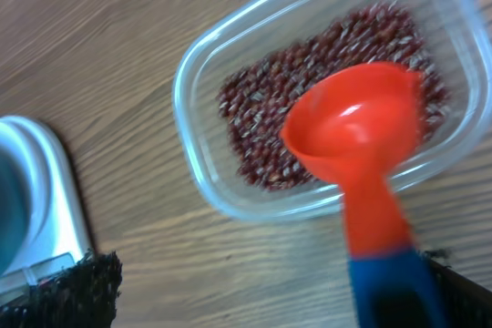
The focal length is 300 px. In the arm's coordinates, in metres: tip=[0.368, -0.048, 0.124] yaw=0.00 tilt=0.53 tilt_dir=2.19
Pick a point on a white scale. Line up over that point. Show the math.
White scale: at (56, 246)
Spot straight below the gripper: (325, 208)
Error right in the image ≈ -0.259 m
Error up in the image ≈ -0.049 m
Image right, in the arm's axes = (cos(yaw), sin(yaw)) = (cos(0.00), sin(0.00)) = (1.000, 0.000)
Image up, in the arm's axes = (-sin(yaw), cos(yaw)) = (0.000, 1.000)
Move = error right × image right + error up × image up = -0.259 × (1.000, 0.000) + (-0.049) × (0.000, 1.000) = (-0.259, -0.049) m
Target = tip + move = (0.368, -0.048) + (-0.259, -0.049) = (0.109, -0.097) m
Length of the move = √((-0.259)² + (-0.049)²) = 0.264 m
Already lined up (within 0.02 m)? 0.264 ≥ 0.02, so no
